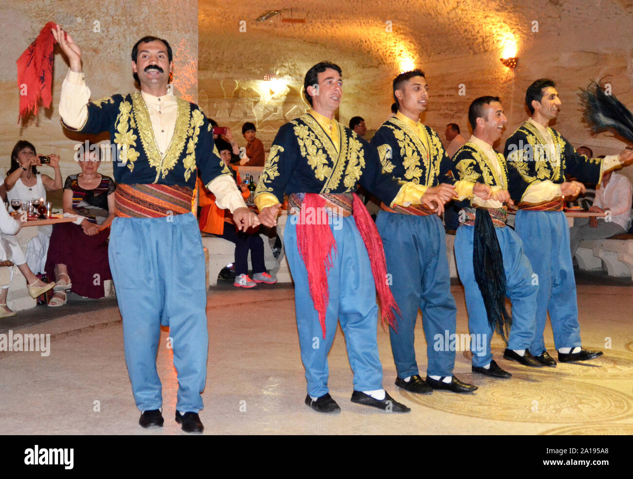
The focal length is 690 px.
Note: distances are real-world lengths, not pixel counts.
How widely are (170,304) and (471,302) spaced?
6.41 feet

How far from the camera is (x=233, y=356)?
15.1 feet

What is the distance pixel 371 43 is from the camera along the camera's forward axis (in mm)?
12281

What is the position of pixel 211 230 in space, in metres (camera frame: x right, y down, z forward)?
(-1.11, -0.10, 7.30)

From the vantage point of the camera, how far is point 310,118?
11.8ft

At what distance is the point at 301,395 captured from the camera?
12.5 ft

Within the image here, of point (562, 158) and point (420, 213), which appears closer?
point (420, 213)

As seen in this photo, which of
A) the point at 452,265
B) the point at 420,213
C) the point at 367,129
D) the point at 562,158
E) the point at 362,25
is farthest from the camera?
the point at 367,129

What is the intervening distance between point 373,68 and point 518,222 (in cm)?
938

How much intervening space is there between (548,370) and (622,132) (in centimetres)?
176

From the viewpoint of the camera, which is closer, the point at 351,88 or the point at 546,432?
the point at 546,432

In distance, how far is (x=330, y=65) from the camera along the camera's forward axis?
142 inches

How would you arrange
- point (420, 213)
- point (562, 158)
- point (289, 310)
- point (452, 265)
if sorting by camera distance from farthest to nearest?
point (452, 265)
point (289, 310)
point (562, 158)
point (420, 213)

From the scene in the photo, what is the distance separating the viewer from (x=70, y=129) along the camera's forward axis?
10.2ft

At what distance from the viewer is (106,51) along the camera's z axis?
21.5ft

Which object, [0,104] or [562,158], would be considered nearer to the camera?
[562,158]

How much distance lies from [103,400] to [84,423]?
0.36 metres

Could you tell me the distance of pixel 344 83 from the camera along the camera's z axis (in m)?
14.3

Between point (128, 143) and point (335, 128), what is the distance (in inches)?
42.2

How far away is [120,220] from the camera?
3188 mm

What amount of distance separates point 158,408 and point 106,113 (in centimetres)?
139

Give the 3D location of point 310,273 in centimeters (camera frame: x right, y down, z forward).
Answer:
(-3, 17, 345)

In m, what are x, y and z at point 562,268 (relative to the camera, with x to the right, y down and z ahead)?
(1.61, 0.19, 4.54)
